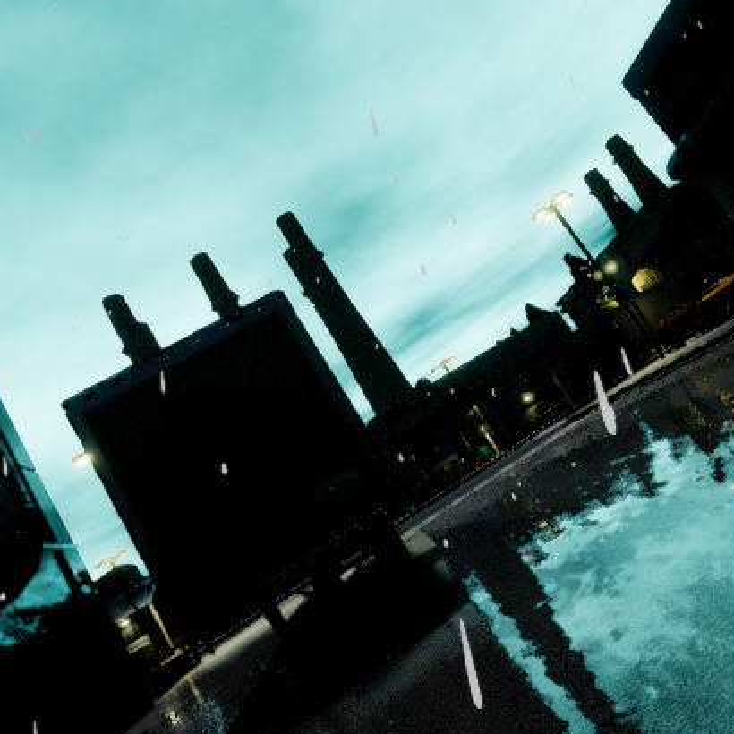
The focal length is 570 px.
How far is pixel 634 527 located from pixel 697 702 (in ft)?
9.31

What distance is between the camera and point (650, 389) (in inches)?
711

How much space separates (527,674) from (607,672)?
0.69 meters

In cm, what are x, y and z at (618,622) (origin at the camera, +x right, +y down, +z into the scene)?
(145, 147, 311)

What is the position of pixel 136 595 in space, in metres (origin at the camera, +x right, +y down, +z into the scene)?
(-20.19, 20.54, 52.46)

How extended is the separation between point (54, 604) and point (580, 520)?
13.5 m

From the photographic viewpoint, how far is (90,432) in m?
6.30

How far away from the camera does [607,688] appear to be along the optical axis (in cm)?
252

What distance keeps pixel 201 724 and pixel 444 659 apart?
178 inches

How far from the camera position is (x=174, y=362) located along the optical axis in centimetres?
651

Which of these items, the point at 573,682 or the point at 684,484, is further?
the point at 684,484

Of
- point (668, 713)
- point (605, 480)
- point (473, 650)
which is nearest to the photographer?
point (668, 713)

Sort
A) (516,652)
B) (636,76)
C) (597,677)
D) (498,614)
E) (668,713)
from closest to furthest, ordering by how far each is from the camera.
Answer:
(668,713) < (597,677) < (516,652) < (498,614) < (636,76)

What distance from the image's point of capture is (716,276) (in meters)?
34.5

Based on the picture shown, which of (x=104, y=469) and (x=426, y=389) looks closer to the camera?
(x=104, y=469)

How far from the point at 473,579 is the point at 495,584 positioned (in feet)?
3.31

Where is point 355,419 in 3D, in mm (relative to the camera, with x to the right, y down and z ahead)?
(-92, 602, 6360)

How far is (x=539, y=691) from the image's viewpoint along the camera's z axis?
292cm

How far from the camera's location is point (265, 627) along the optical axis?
1890 centimetres

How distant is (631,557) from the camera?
3998 mm

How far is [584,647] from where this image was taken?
10.1 feet

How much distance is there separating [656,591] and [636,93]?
2593 cm

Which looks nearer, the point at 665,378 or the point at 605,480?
the point at 605,480
